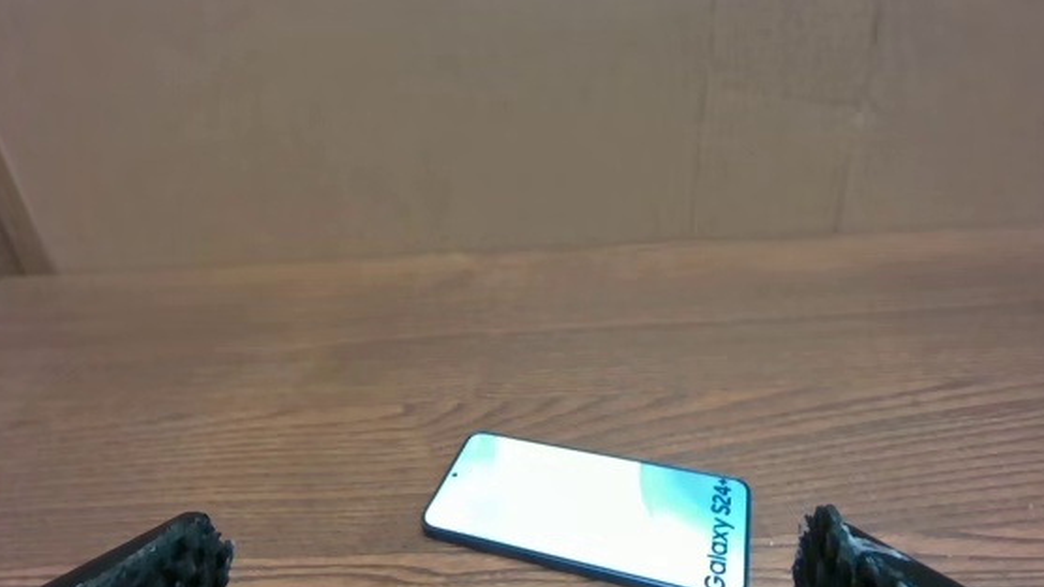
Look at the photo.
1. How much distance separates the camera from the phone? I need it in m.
0.299m
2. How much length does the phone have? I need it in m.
0.155m
